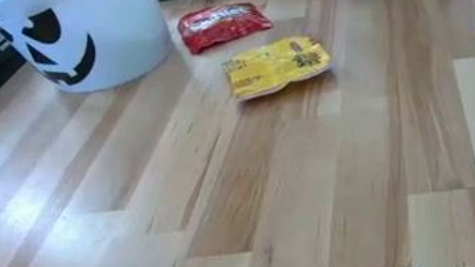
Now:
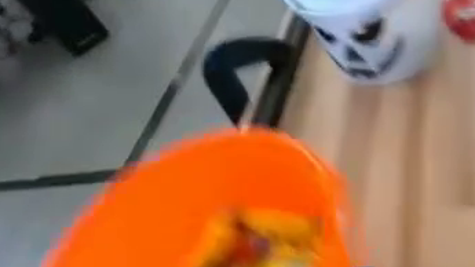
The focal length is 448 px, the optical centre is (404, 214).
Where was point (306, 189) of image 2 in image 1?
out of view
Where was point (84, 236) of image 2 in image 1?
out of view
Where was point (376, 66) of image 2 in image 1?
[72, 70]
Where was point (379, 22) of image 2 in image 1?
[51, 17]
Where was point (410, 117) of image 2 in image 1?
[102, 122]
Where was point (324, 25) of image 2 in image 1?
out of view
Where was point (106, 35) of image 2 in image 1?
out of view
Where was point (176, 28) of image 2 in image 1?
hidden
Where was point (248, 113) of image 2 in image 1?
out of view
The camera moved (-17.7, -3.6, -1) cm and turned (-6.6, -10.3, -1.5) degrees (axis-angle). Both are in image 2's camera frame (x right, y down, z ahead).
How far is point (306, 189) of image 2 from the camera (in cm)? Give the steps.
Match in image 1: out of view, so can't triangulate
Depth by eye ≈ 23.7 cm
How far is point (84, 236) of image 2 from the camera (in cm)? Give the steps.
Match in image 1: out of view, so can't triangulate
Depth by eye ≈ 22.3 cm
